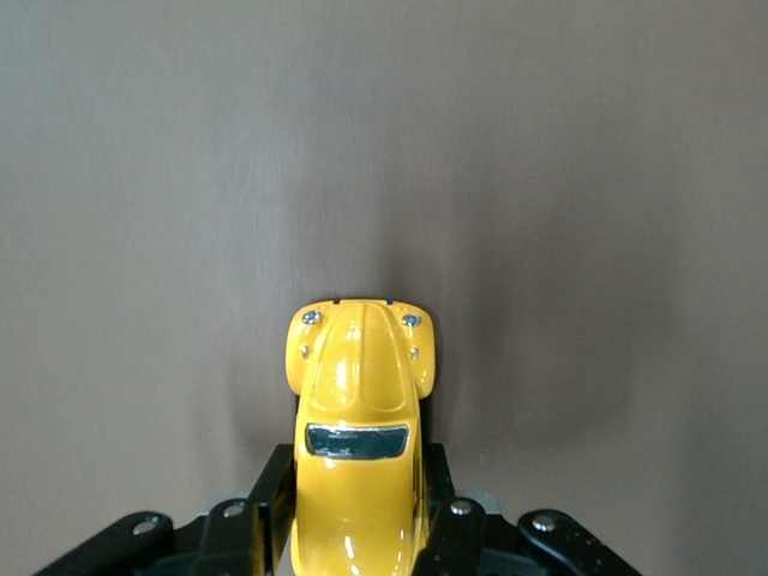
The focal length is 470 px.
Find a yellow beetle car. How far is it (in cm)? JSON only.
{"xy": [358, 354], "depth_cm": 13.6}
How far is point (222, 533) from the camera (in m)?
0.105
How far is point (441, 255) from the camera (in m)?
0.154
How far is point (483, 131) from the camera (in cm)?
15.0
